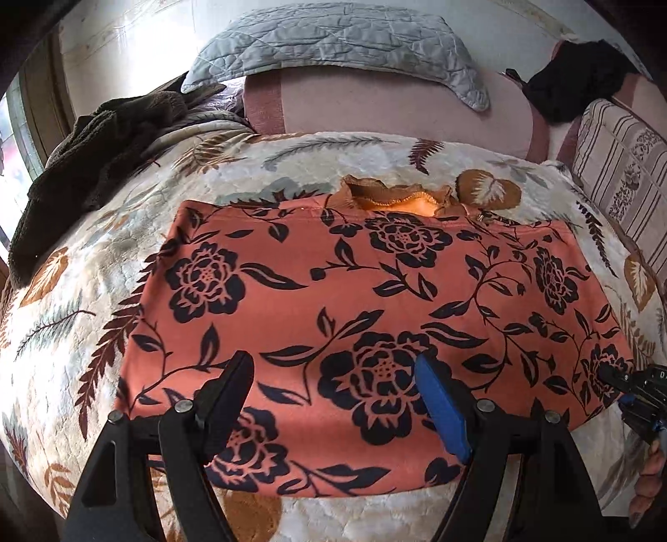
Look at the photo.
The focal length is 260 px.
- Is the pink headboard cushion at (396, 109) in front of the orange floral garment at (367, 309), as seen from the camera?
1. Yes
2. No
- 2
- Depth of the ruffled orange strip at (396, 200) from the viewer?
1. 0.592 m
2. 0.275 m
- 2
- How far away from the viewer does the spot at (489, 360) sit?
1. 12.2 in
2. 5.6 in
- 2
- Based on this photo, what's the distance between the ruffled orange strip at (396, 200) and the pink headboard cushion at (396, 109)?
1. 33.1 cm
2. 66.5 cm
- 1
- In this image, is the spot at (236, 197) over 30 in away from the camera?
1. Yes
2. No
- 2
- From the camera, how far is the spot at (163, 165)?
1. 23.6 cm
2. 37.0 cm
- 2
